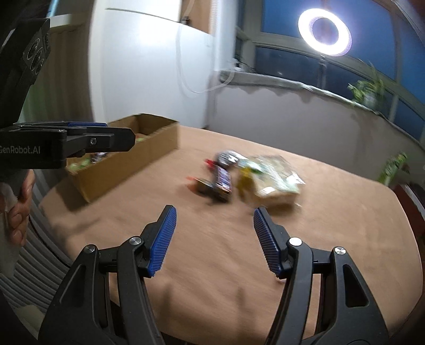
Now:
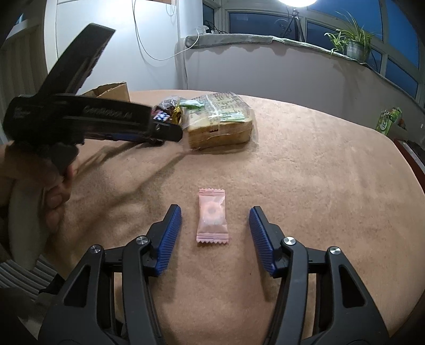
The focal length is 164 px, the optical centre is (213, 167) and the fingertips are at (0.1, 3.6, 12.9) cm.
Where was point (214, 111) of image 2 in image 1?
[276, 181]
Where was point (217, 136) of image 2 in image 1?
[277, 202]
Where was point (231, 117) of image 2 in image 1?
[289, 188]
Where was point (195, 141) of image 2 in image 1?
[261, 205]
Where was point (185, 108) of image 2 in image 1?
[251, 171]
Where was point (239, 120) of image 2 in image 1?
[295, 191]
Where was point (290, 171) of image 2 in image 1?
[322, 230]
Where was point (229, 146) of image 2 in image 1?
[282, 208]
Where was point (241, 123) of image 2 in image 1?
[296, 194]
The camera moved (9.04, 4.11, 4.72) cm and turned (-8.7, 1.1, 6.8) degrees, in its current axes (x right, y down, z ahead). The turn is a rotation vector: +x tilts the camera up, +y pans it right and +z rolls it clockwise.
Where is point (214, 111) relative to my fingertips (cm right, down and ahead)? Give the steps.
In image 1: (276, 181)
Lens distortion: small
Without the rotation = (276, 181) rotated by (8.7, -1.1, -6.8) degrees = (272, 149)
Parallax in x = 272 − 214 = 58 px
Pixels from centre = 272 − 213 = 59 px
Depth = (focal length × move right − pixels from centre × move ahead) / parallax = (164 × 9.04 − 59 × 4.72) / 58 = (1482.56 − 278.48) / 58 = 1204.08 / 58 = 20.8 cm
Right of the camera ≈ 0.1 cm
Down from the camera ≈ -7.4 cm
Offset = (right, down, depth) − fingertips = (0.1, -7.4, 20.8) − (0.1, 3.6, 12.9) = (0.0, -11.0, 7.9) cm
Between the fingers? no
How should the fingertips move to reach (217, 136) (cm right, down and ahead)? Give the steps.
In image 1: (277, 202)
Lens distortion: too large to triangulate
Depth by eye ≈ 18.9 cm
Right of the camera = (x − centre x) × depth / focal length = (217 − 213) × 18.9 / 164 = 0.5 cm
Down from the camera = (y − centre y) × depth / focal length = (136 − 167) × 18.9 / 164 = -3.6 cm
Offset = (right, down, depth) − fingertips = (0.5, -3.6, 18.9) − (0.1, 3.6, 12.9) = (0.4, -7.2, 6.0) cm
Between the fingers? no
